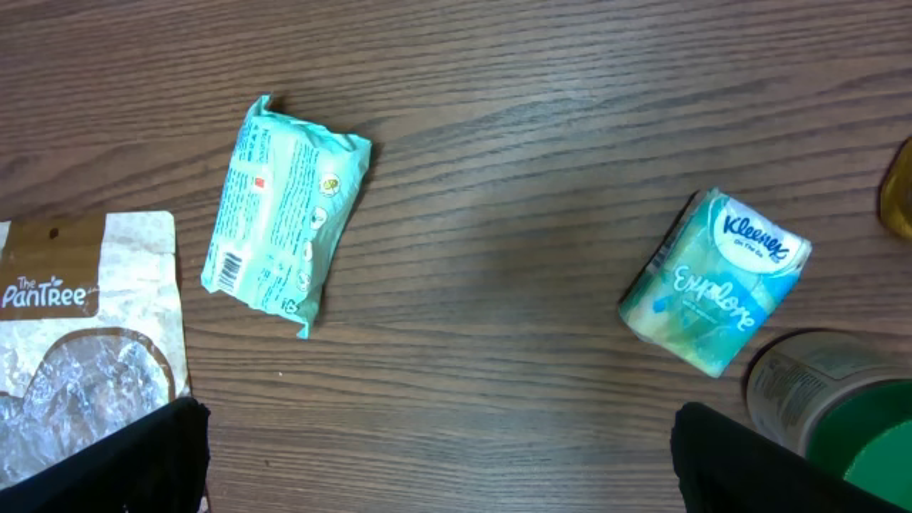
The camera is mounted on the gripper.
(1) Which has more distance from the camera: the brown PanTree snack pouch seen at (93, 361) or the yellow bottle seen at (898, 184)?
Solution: brown PanTree snack pouch
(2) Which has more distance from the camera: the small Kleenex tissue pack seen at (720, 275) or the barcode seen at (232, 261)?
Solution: barcode
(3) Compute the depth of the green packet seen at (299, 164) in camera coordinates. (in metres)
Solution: 0.241
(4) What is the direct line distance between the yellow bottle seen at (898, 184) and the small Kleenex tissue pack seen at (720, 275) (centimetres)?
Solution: 8.7
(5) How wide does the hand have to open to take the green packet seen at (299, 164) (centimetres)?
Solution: 6.9
